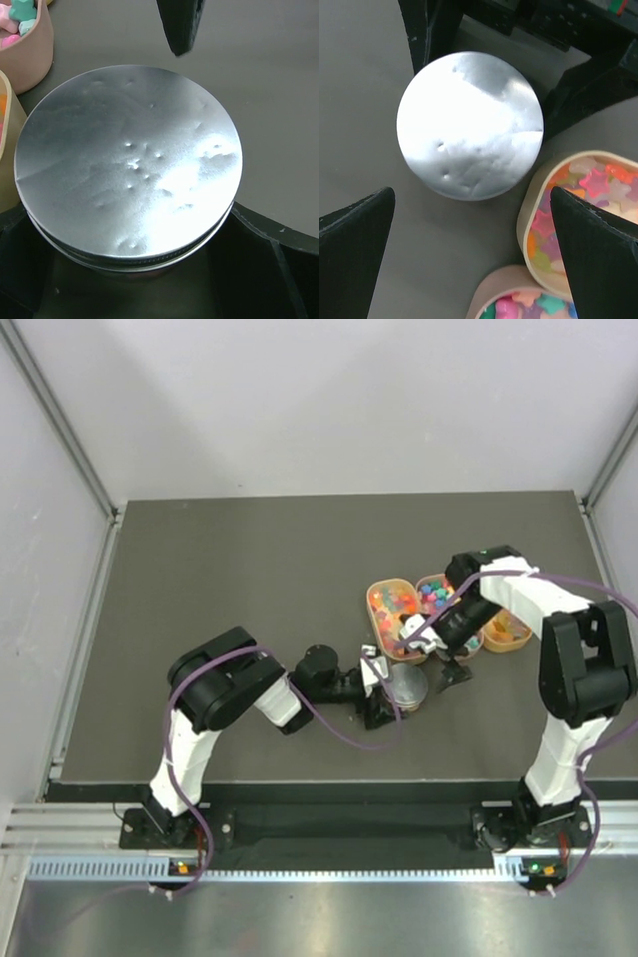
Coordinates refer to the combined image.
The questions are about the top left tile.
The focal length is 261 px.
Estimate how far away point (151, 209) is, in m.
0.078
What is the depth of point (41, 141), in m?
0.092
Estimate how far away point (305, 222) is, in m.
0.141
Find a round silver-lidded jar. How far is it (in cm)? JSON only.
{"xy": [129, 166], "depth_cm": 8.5}
